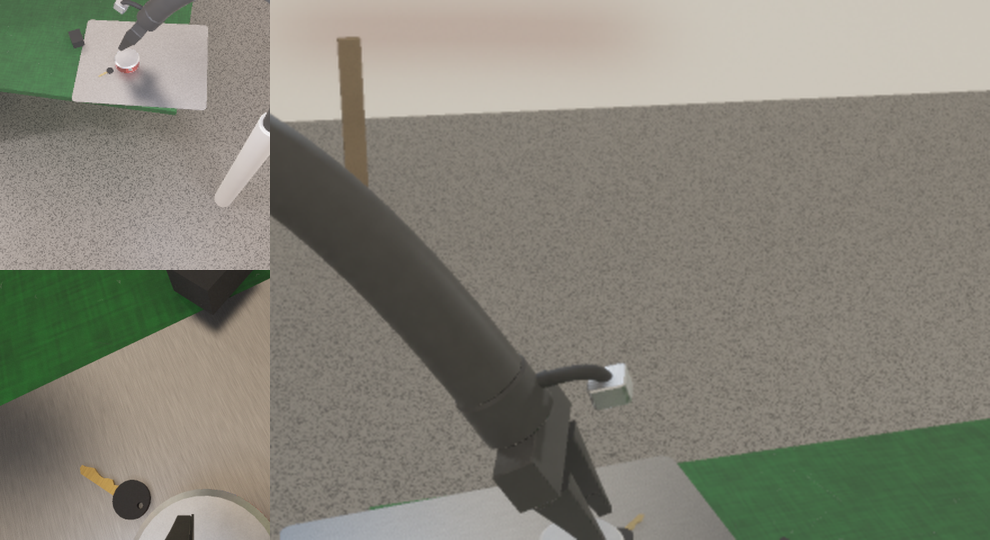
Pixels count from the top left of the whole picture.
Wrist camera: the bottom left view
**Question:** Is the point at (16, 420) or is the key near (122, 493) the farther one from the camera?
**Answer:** the point at (16, 420)

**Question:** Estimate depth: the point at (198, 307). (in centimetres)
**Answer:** 25.2 cm

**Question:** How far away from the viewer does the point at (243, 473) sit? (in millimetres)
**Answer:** 197 mm

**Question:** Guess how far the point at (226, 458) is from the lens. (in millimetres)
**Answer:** 204 mm

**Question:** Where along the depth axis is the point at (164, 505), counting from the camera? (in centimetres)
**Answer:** 17.7 cm

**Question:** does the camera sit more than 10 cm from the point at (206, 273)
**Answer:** yes

